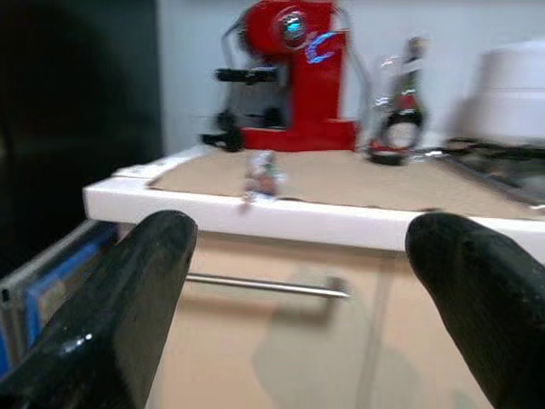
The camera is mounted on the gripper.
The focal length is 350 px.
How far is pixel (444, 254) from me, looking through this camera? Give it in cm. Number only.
8.4

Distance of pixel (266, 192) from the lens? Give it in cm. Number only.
35.9

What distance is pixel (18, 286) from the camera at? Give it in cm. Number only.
34.4

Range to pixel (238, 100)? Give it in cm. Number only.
78.8

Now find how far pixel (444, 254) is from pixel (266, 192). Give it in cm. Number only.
28.0

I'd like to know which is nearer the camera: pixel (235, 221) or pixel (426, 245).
pixel (426, 245)

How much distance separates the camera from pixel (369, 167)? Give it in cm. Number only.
55.2

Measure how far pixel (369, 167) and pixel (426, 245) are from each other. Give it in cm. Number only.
47.9

